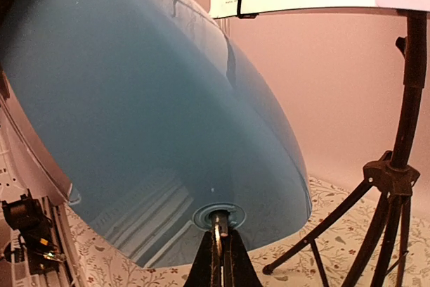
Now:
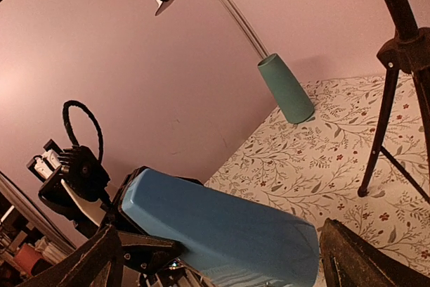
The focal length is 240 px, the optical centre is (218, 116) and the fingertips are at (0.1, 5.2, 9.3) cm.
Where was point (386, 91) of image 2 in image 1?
[350, 197]
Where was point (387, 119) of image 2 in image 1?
[336, 219]
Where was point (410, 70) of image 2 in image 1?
[388, 191]
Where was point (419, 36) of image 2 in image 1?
[405, 170]
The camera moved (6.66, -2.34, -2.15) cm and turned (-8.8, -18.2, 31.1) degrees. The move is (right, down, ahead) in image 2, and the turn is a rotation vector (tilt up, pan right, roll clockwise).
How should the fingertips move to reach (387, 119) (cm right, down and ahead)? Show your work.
Same point in image 1: (336, 219)
Lens distortion: large, but it mostly cancels out here
With the camera's turn undone = (336, 219) rotated by (8.8, 18.2, -31.1) degrees = (482, 86)
Parallax in x = 482 - 387 = 95 px
Pixels from centre = 482 - 218 = 264 px
Depth = (focal length · move right - pixels from centre · move ahead) / parallax = (240 · 6.66 - 264 · (-2.15)) / 95 = (1598.4 - (-567.6)) / 95 = 2166 / 95 = 22.8 cm
Right of the camera ≈ 19.3 cm
Down from the camera ≈ 0.4 cm
Offset = (right, down, depth) - fingertips = (19.3, 0.4, 22.8) - (0.1, 5.2, 9.3) = (19.2, -4.8, 13.5) cm
Between the fingers? no
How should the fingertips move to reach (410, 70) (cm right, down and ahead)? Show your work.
Same point in image 1: (388, 191)
Lens distortion: too large to triangulate
Depth by eye ≈ 14.5 cm
Right of the camera ≈ 15.2 cm
Down from the camera ≈ -3.6 cm
Offset = (right, down, depth) - fingertips = (15.2, -3.6, 14.5) - (0.1, 5.2, 9.3) = (15.1, -8.8, 5.2) cm
Between the fingers? no
